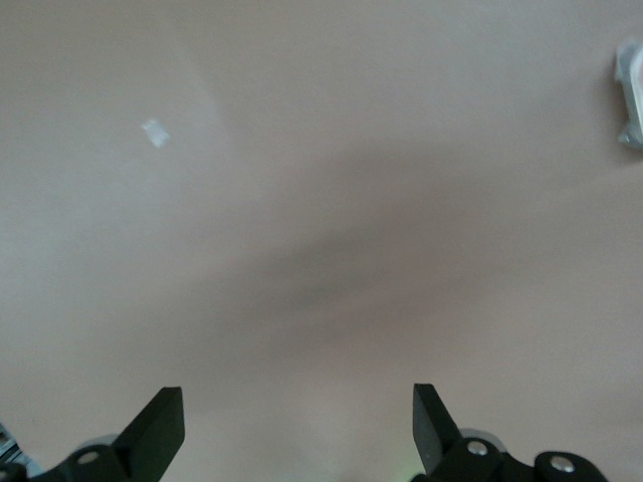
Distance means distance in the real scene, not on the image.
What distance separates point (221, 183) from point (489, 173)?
12.31 inches

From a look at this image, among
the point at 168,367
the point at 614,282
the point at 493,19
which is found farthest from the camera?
the point at 168,367

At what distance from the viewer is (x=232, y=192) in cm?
48.5

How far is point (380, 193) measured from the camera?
1.469 feet

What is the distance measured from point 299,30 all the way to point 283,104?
0.250 ft

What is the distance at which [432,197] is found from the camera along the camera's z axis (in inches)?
17.21

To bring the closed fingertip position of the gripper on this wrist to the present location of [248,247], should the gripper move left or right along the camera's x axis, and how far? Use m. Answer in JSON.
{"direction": "left", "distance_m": 0.089}

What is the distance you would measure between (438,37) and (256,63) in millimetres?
191

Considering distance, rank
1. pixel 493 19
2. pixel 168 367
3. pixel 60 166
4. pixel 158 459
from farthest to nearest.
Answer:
pixel 168 367
pixel 60 166
pixel 493 19
pixel 158 459

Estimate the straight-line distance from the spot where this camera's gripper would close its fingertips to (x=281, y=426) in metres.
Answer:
0.513

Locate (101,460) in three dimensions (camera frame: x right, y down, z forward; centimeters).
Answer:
(-5.8, 5.6, 10.1)

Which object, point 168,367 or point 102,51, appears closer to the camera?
point 102,51

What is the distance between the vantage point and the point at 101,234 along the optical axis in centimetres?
55.2

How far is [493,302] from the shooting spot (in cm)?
46.9

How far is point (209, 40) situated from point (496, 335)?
484mm

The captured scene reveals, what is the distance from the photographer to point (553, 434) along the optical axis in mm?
521

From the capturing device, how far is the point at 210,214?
0.504 meters

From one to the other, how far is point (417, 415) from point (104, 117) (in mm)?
512

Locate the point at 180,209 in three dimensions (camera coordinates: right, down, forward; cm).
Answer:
(-19.0, -4.7, 51.0)

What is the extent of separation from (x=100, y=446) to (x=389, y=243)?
0.391 metres

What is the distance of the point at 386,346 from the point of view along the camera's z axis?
52.4cm

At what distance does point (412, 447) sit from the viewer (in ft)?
1.908

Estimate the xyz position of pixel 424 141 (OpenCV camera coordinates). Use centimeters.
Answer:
(10.7, -11.2, 41.7)

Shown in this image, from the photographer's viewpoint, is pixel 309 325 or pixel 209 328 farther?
pixel 209 328

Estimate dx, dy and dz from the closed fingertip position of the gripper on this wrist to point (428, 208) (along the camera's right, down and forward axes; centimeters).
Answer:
(12.8, -10.4, 27.9)

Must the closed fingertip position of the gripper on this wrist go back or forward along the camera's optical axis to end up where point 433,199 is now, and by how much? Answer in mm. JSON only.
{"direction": "forward", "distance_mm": 274}

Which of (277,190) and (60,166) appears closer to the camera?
(277,190)
